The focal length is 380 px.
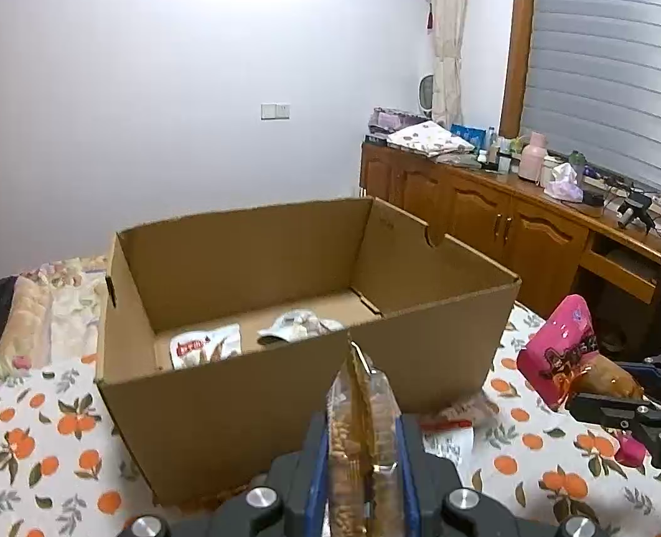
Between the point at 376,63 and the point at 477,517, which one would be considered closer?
the point at 477,517

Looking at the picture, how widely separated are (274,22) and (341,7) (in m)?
0.428

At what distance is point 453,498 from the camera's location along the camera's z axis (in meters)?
0.068

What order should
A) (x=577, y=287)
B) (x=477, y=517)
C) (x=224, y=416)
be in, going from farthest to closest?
(x=577, y=287), (x=224, y=416), (x=477, y=517)

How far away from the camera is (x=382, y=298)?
44.9 centimetres

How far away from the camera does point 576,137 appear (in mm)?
1540

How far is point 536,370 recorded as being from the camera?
0.194 m

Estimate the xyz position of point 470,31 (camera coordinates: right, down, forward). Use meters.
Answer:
(0.781, -1.473, 1.881)

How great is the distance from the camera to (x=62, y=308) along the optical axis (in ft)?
2.957

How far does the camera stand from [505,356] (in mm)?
390

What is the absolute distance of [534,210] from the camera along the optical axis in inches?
54.06

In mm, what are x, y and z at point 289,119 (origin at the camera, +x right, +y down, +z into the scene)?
(-251, -869, 2107)

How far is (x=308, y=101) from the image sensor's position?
6.917 ft

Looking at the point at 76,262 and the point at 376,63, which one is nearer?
the point at 76,262

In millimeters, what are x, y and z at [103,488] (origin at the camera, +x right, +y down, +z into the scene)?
(-180, 157, 218)

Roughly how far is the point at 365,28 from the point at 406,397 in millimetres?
2377

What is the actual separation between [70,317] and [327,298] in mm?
828

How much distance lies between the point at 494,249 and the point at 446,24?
1.389 metres

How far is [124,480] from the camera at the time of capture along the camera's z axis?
229 millimetres

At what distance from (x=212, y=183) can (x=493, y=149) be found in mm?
1526

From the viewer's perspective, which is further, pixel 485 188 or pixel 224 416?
pixel 485 188

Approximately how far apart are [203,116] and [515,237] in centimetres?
165.1

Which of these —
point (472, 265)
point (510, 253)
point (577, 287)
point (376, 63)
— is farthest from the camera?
point (376, 63)
